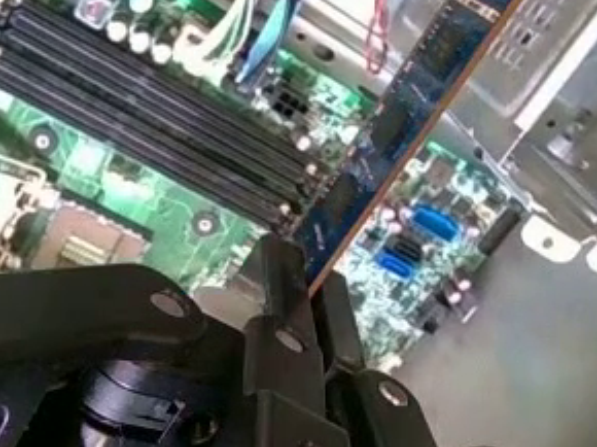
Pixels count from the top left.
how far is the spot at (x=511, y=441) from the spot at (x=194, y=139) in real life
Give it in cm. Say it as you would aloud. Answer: Seventeen centimetres
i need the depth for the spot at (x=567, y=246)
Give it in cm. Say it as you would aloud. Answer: Twenty-one centimetres
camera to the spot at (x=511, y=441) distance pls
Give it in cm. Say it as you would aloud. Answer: Thirty-one centimetres
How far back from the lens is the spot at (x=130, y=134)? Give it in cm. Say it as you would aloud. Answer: Thirty-three centimetres
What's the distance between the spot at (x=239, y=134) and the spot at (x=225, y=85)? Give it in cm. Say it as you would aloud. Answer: Two centimetres
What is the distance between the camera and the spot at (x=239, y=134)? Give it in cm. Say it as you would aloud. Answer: Thirty-three centimetres
